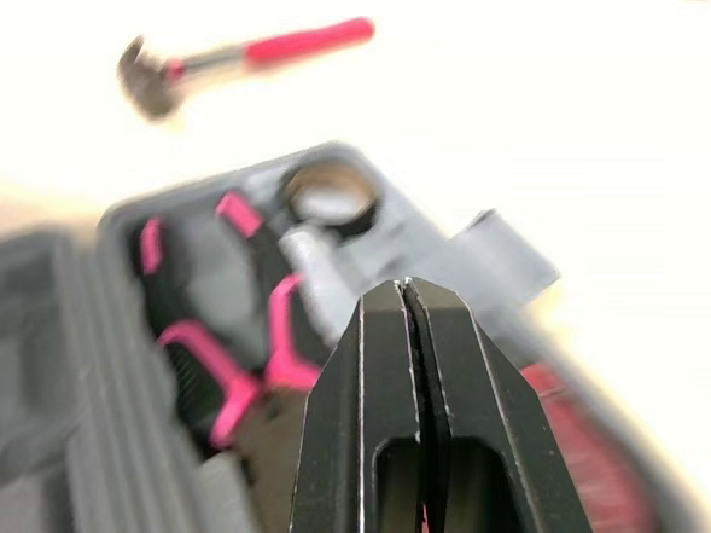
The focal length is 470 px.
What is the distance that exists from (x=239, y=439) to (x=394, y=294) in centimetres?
8.1

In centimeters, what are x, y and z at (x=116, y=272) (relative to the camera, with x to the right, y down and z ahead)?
(-8.9, 0.2, 17.4)

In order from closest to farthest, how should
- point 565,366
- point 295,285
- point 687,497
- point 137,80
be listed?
point 687,497 < point 565,366 < point 295,285 < point 137,80

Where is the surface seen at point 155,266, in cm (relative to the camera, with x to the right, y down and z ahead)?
(-7.5, 0.0, 17.5)

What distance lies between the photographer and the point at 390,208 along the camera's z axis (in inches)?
7.61

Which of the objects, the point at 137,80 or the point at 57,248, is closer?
the point at 57,248

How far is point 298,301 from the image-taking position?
0.17 m

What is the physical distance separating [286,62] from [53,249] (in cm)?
18.9

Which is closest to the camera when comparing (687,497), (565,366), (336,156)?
(687,497)

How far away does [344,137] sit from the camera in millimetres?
244

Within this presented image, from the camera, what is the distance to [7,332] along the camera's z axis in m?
0.17

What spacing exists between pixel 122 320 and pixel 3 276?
54 mm

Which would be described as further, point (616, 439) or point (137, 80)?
point (137, 80)

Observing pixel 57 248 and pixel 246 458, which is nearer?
pixel 246 458

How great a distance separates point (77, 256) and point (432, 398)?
16.3 centimetres

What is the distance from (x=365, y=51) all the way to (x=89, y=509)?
0.952 feet

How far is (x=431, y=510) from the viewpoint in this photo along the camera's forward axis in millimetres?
62

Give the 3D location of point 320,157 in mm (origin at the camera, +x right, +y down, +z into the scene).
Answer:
(-16, -50, 219)

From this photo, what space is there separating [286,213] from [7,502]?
12.8 cm

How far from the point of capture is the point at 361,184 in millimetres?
203

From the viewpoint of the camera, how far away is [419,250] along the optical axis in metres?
0.18

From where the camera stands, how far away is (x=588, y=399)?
0.14 m

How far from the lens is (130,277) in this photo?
0.571 ft
